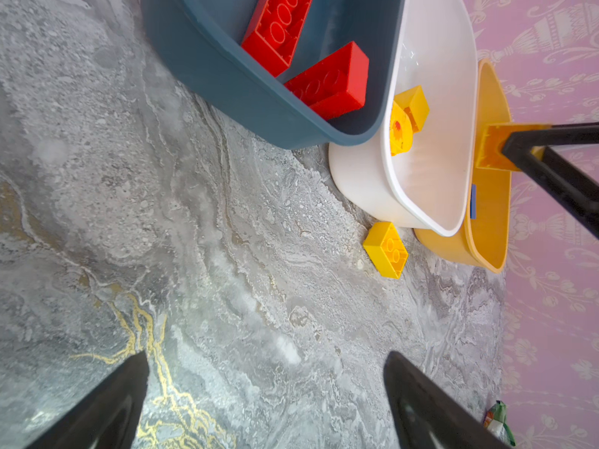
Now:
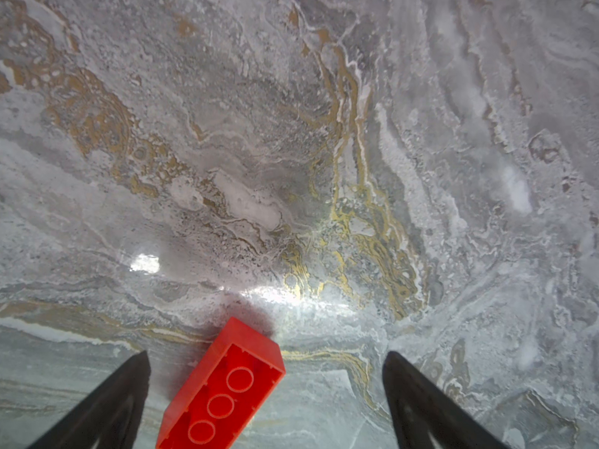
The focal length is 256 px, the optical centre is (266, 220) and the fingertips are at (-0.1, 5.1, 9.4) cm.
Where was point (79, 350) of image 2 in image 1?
out of view
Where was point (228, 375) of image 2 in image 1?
out of view
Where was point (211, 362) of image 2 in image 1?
out of view
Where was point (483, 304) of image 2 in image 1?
[283, 444]
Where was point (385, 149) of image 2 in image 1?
[184, 357]
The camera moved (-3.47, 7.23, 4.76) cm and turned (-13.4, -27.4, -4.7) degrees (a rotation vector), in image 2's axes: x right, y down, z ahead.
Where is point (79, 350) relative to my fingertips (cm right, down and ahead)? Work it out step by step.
In image 1: out of view, so can't triangulate
Estimated depth ~ 13.0 cm
Right of the camera ~ -9.5 cm
Down from the camera ~ 6.2 cm
Offset = (right, down, depth) - fingertips = (-9.5, 6.2, 13.0) - (-0.1, 5.1, 9.4) = (-9.4, 1.1, 3.6) cm
Between the fingers? no
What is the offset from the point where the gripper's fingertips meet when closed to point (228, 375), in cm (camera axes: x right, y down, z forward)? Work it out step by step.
In image 1: out of view, so can't triangulate
Estimated depth ~ 11.7 cm
Right of the camera ~ -1.7 cm
Down from the camera ~ 6.7 cm
Offset = (right, down, depth) - fingertips = (-1.7, 6.7, 11.7) - (-0.1, 5.1, 9.4) = (-1.6, 1.6, 2.3) cm
Between the fingers? no
